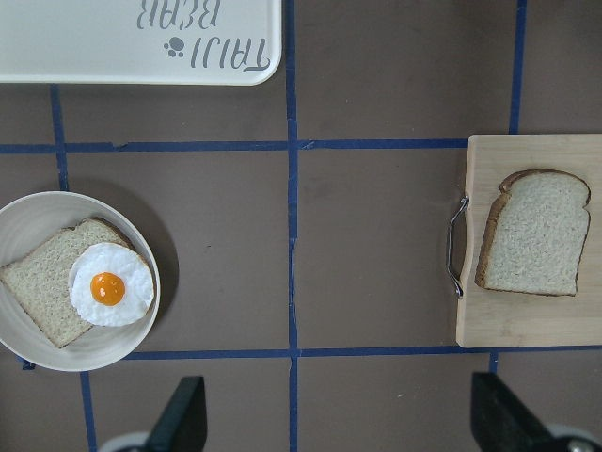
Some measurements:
Does the thin metal handle seen at (x=451, y=247) appear on the left or right relative to the tool tip? Reply in plain English. -> To reach the thin metal handle seen at (x=451, y=247), the hand has to go right.
Estimate the camera's range to the thin metal handle seen at (x=451, y=247). (Unit: inches) Roughly is fine. Reply in plain English. -> The z-distance from the camera to the thin metal handle seen at (x=451, y=247) is 19 in.
